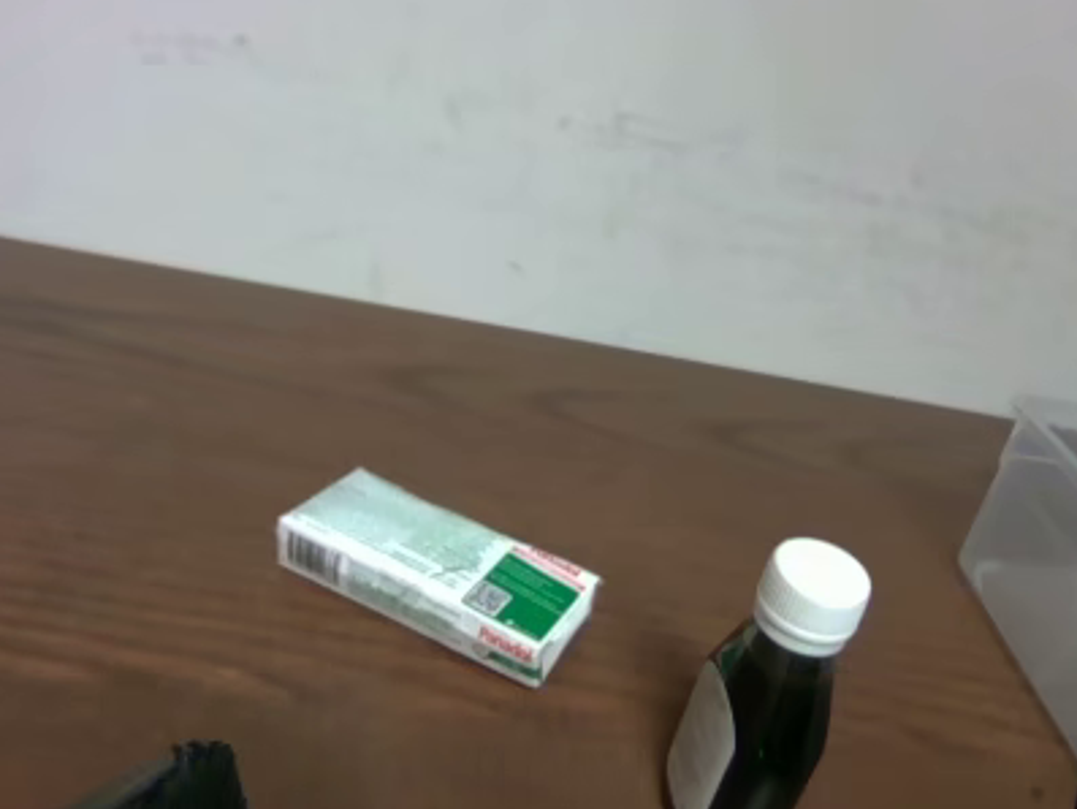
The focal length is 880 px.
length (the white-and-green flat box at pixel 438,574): 124 mm
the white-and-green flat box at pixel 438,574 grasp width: 49 mm
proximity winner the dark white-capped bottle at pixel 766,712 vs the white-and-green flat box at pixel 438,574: the dark white-capped bottle
